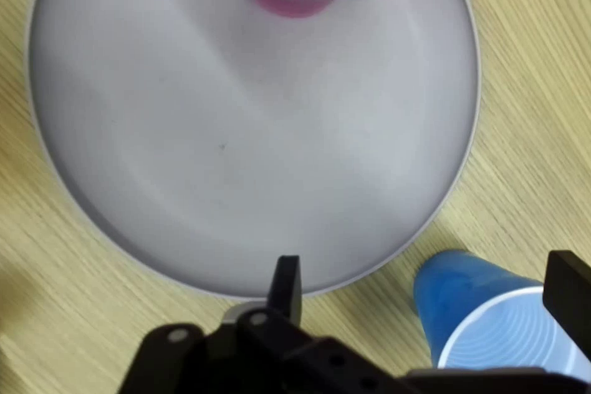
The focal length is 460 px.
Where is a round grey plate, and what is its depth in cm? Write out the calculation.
Location: (257, 133)
Edges: (47, 149), (467, 149)
Size in pixels = 467 - 47 = 420 px
True size ≈ 25.7 cm
Distance from the camera = focal length * true size / size in pixels = 460 * 25.7 / 420 = 28.1 cm
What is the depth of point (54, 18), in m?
0.260
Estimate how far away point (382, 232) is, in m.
0.308
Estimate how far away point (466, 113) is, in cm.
29.0
